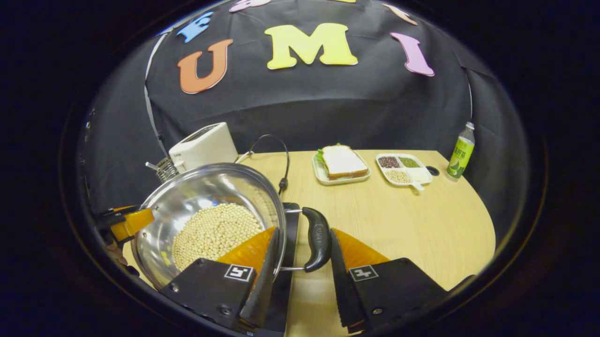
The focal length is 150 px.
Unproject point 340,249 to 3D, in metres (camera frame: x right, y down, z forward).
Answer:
(0.030, 0.067, 0.099)

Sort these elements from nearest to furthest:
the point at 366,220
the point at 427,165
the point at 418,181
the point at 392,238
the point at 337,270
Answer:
the point at 337,270, the point at 392,238, the point at 366,220, the point at 418,181, the point at 427,165

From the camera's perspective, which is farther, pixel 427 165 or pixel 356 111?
pixel 356 111

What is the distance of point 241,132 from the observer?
1.983ft

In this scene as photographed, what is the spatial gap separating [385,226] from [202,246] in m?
0.33

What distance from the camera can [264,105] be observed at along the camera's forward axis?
1.769 ft

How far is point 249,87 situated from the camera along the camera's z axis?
48.7cm

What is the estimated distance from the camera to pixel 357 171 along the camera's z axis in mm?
364

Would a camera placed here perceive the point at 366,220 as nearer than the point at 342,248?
No

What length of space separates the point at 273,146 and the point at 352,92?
0.43 m

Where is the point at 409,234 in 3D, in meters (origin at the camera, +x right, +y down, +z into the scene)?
(0.216, 0.141, 0.219)

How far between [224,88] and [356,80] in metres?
0.54

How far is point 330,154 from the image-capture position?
431mm

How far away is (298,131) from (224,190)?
456 millimetres

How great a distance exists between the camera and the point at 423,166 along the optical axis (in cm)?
36.6

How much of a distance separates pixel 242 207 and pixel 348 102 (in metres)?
0.57

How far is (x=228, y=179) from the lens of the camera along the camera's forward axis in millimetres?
237

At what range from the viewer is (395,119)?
54.1 centimetres

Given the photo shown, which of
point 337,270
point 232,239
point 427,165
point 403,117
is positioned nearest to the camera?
point 337,270

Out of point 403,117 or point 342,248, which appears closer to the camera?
point 342,248

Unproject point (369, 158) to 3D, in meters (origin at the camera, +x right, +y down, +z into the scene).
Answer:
(0.225, -0.049, 0.461)

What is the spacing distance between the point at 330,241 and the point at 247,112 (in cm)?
60.5

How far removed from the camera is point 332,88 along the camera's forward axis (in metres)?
0.50
